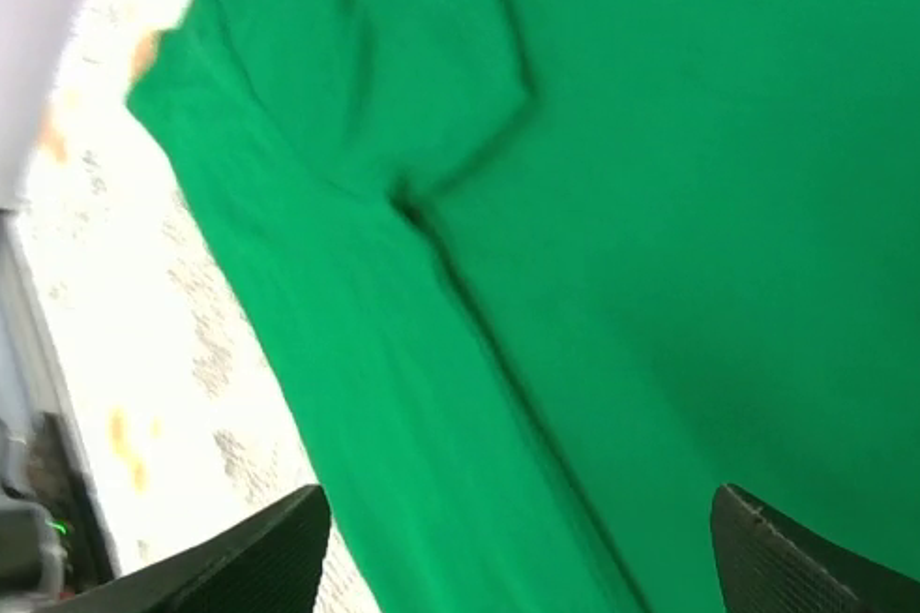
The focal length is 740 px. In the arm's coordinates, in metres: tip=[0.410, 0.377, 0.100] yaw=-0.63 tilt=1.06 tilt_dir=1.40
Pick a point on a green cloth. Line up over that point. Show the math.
Green cloth: pixel (593, 237)
Where the gripper would land: (691, 480)
Offset right in the picture ~ -0.032 m
Offset up in the picture ~ 0.074 m
Picture right, in the arm's axes = (cos(yaw), sin(yaw)) = (cos(-0.63), sin(-0.63)) = (0.808, -0.589)
Picture up, in the arm's axes = (-sin(yaw), cos(yaw)) = (0.589, 0.808)
Move = offset right * picture right + offset up * picture up = -0.032 * (0.808, -0.589) + 0.074 * (0.589, 0.808) = (0.018, 0.079) m
New position = tip + move = (0.410, 0.377) + (0.018, 0.079) = (0.428, 0.456) m
Distance to move = sqrt(0.018**2 + 0.079**2) = 0.081 m
Lined up already (within 0.02 m)? 0.081 >= 0.02, so no
